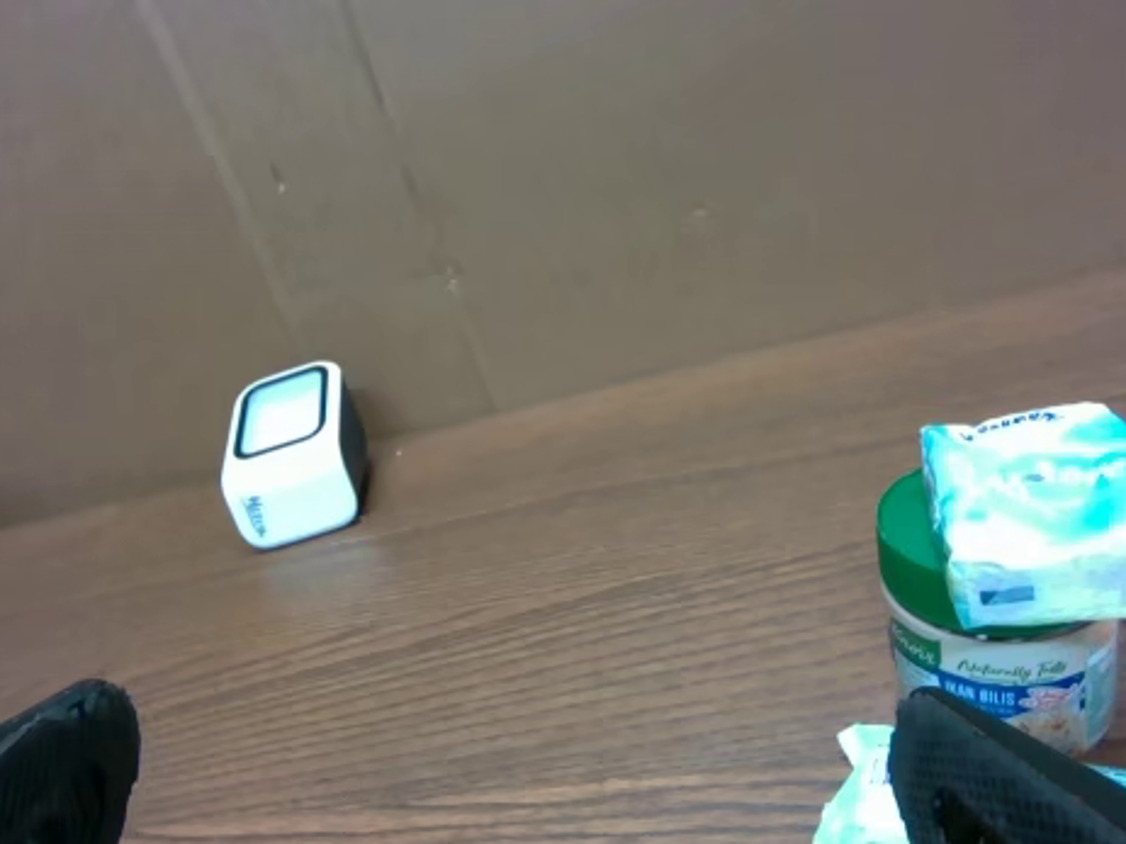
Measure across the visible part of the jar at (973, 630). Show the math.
True size ≈ 8.4 cm
Edge pixels: (878, 558), (1104, 730)
Apparent size = √((1104 − 878)² + (730 − 558)²) = 284 px
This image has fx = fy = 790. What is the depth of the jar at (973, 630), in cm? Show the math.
Depth = focal length × true size / apparent size = 790 × 8.4 / 284 = 23.4 cm
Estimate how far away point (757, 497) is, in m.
0.432
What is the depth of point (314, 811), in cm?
33.6
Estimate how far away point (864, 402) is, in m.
0.482
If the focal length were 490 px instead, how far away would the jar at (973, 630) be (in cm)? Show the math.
Depth = focal length × true size / apparent size = 490 × 8.4 / 284 = 14.5 cm
